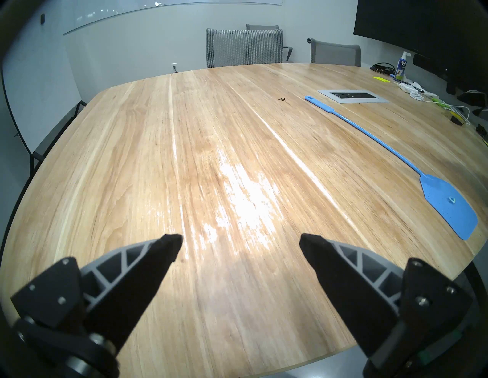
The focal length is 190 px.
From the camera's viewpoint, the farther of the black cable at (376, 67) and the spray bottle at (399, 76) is the black cable.
